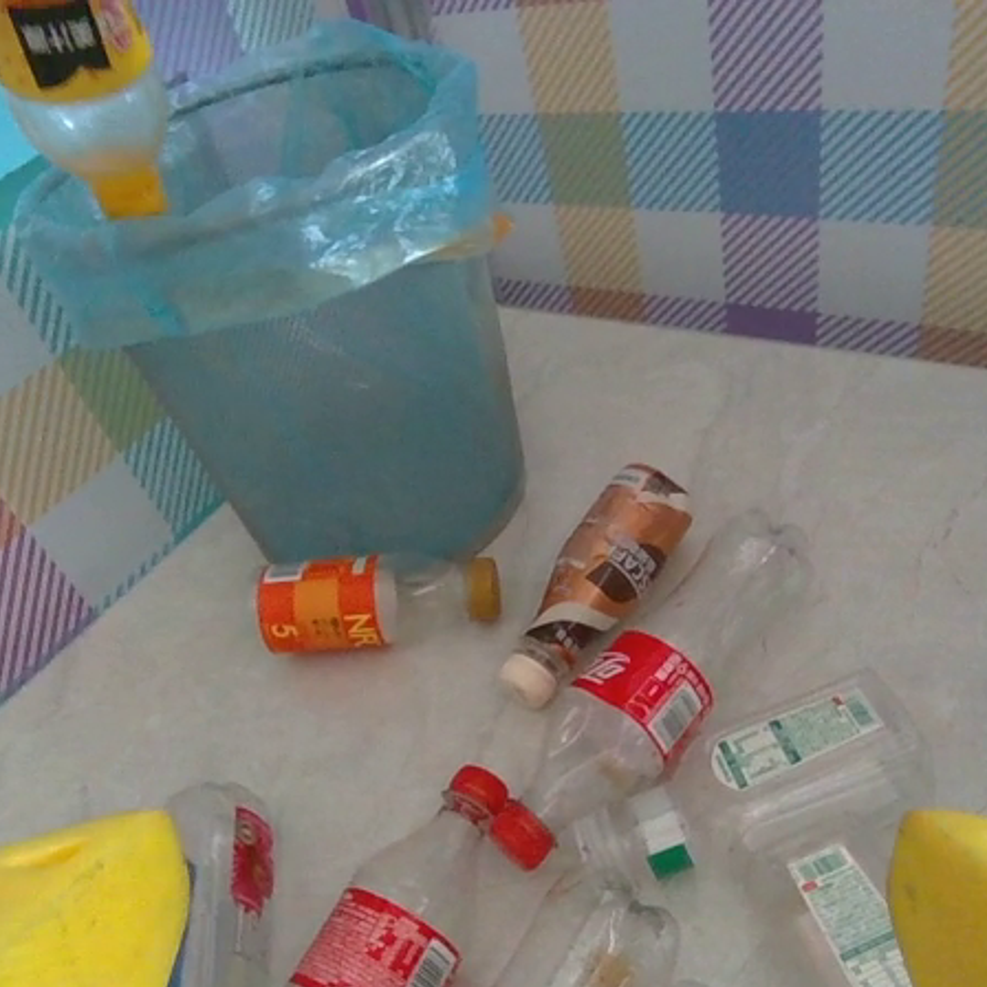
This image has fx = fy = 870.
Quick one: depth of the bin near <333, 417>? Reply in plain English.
The depth is 48.1 cm.
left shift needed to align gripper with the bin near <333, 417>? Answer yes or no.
yes
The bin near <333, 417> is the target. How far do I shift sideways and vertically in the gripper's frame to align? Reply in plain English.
You'd move 10.8 cm to the left and 8.1 cm down.
